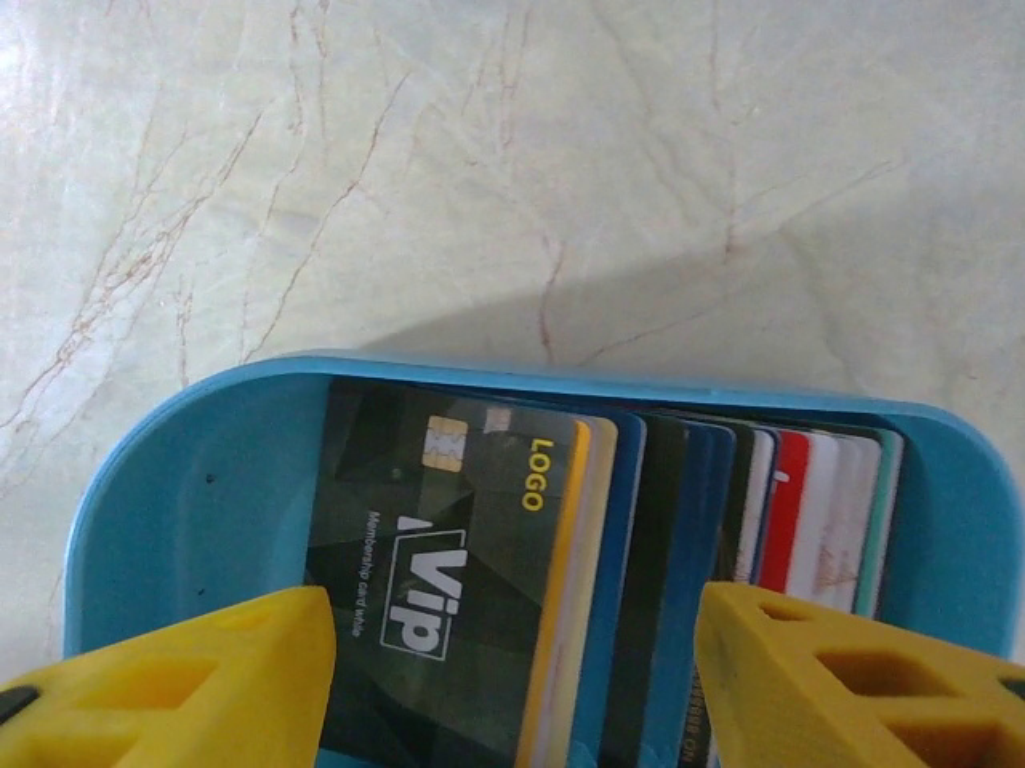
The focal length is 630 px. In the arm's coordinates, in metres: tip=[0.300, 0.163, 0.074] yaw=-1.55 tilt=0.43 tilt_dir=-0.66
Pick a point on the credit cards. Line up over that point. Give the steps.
Credit cards: at (482, 560)
Going straight down, the gripper lands at: (459, 528)
Error right in the image ≈ 0.005 m
Error up in the image ≈ -0.007 m
Image right, in the arm's axes = (cos(yaw), sin(yaw)) = (cos(-1.55), sin(-1.55)) = (0.021, -1.000)
Image up, in the arm's axes = (-sin(yaw), cos(yaw)) = (1.000, 0.021)
Move = error right × image right + error up × image up = 0.005 × (0.021, -1.000) + (-0.007) × (1.000, 0.021) = (-0.007, -0.005) m
Target = tip + move = (0.300, 0.163) + (-0.007, -0.005) = (0.293, 0.158) m
Distance to move = √((-0.007)² + (-0.005)²) = 0.009 m
Already lined up (within 0.02 m)? 0.009 < 0.02, so yes
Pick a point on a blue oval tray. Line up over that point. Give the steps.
Blue oval tray: at (178, 482)
Going straight down, the gripper lands at: (459, 528)
Error right in the image ≈ -0.056 m
Error up in the image ≈ 0.011 m
Image right, in the arm's axes = (cos(yaw), sin(yaw)) = (cos(-1.55), sin(-1.55)) = (0.021, -1.000)
Image up, in the arm's axes = (-sin(yaw), cos(yaw)) = (1.000, 0.021)
Move = error right × image right + error up × image up = -0.056 × (0.021, -1.000) + 0.011 × (1.000, 0.021) = (0.010, 0.056) m
Target = tip + move = (0.300, 0.163) + (0.010, 0.056) = (0.310, 0.219) m
Distance to move = √(0.010² + 0.056²) = 0.057 m
Already lined up (within 0.02 m)? 0.057 ≥ 0.02, so no
